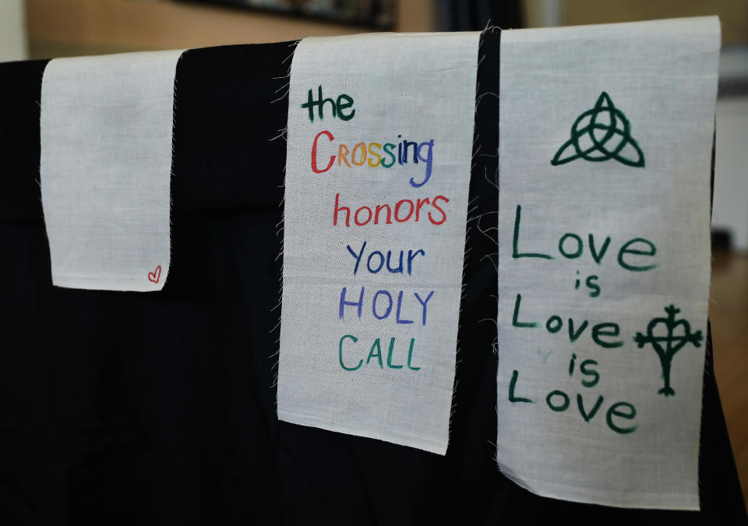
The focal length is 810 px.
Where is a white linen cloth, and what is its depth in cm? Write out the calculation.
Location: (594, 270)
Edge pixels: (598, 500), (610, 25)
Span in the image = √((610 - 598)² + (500 - 25)²) = 475 px
Actual span ≈ 28.0 cm
Distance from the camera = focal length × actual span / span in the image = 810 × 28.0 / 475 = 47.7 cm
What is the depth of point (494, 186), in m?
0.495
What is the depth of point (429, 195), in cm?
49.9
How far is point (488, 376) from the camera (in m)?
0.514
